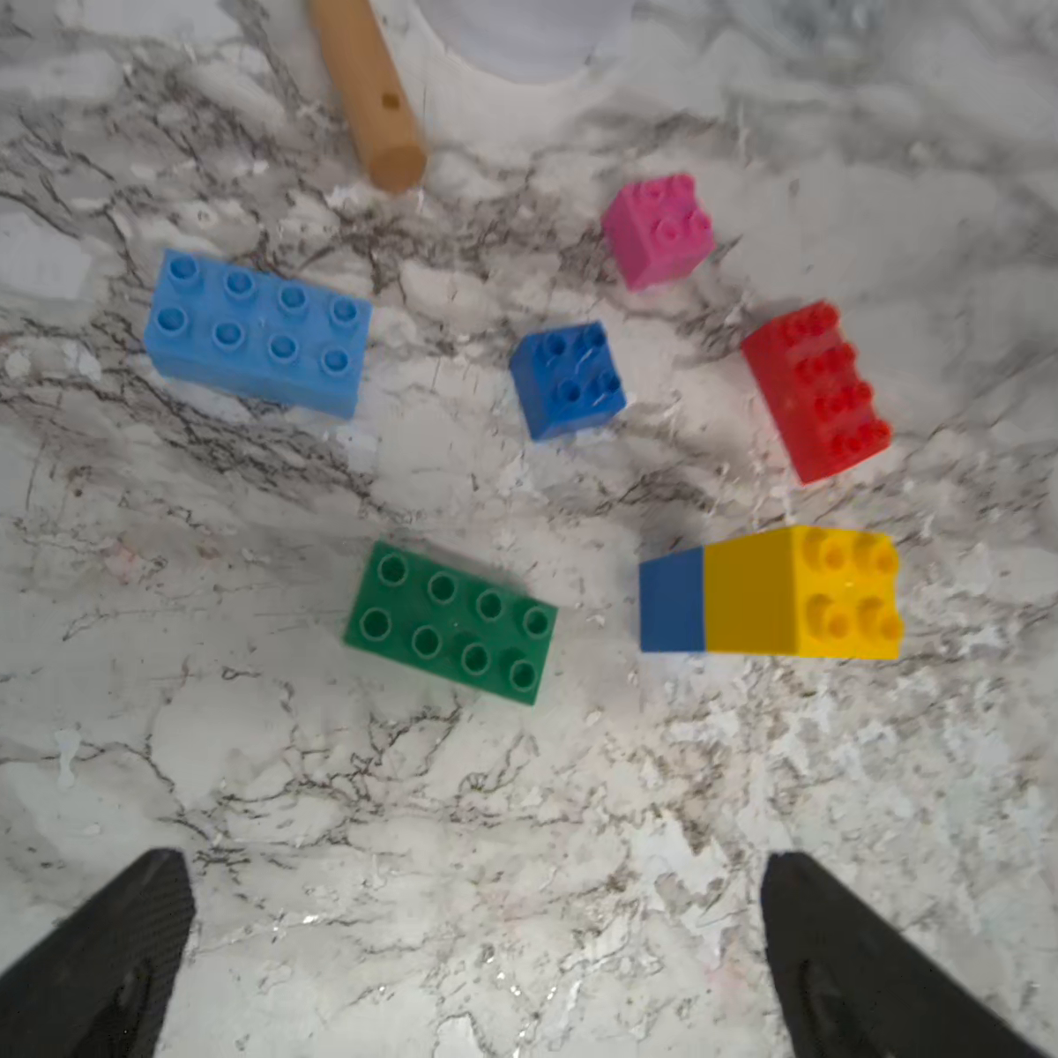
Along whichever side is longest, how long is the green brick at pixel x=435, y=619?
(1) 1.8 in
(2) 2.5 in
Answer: 2
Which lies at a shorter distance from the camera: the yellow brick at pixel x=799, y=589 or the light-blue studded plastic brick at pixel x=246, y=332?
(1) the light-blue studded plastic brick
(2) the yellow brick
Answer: 2
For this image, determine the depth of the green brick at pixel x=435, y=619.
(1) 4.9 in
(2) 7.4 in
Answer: 2
